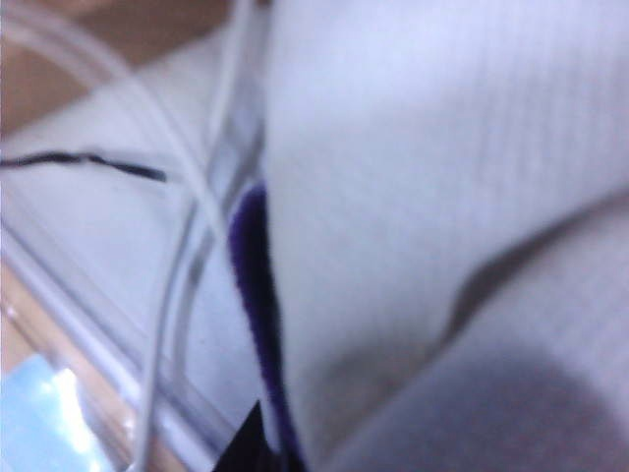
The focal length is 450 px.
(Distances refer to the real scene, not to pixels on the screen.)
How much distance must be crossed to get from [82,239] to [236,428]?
0.059 meters

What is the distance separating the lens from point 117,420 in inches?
4.05

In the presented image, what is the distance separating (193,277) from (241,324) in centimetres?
1.6

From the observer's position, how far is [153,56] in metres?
0.107

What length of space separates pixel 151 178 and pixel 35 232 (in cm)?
3.3

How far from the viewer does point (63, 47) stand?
101mm

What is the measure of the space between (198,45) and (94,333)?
0.072m

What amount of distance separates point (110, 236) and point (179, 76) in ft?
0.138

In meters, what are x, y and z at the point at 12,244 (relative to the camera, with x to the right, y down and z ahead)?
(-0.075, 0.002, 0.110)

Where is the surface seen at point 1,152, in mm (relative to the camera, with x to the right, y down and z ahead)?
(-82, -21, 115)

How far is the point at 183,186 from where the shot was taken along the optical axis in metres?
0.106

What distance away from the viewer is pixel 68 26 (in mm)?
97

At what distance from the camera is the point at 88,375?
0.342ft

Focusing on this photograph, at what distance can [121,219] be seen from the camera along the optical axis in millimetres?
109

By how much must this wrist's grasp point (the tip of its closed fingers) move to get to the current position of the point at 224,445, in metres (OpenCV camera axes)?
(-0.013, 0.011, 0.007)

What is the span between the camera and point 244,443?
81mm

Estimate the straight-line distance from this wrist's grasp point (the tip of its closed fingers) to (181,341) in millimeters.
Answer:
29

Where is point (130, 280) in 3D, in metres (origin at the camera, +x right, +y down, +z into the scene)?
(-0.046, 0.011, 0.108)

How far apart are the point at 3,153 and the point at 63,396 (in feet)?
0.206

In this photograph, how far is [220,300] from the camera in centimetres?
10.4
